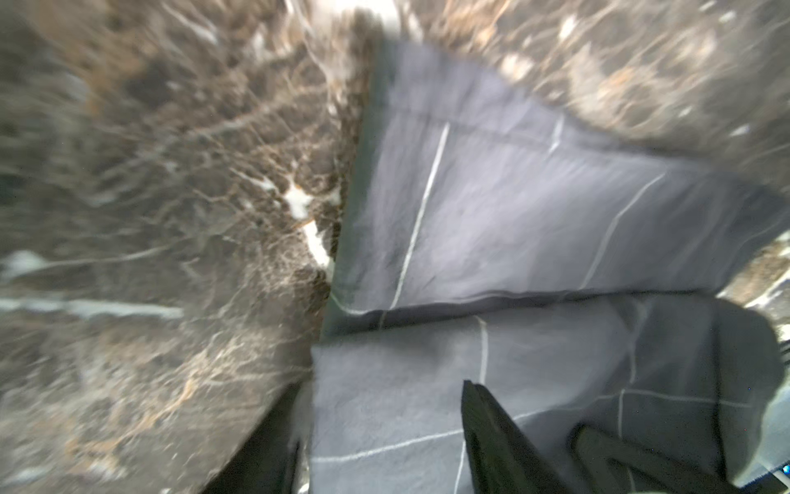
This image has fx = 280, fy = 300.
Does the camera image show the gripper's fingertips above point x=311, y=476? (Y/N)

Y.

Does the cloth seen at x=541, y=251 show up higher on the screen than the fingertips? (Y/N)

Y.

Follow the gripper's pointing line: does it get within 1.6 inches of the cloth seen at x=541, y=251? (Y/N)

N

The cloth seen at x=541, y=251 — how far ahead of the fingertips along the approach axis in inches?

Approx. 1.5 inches.

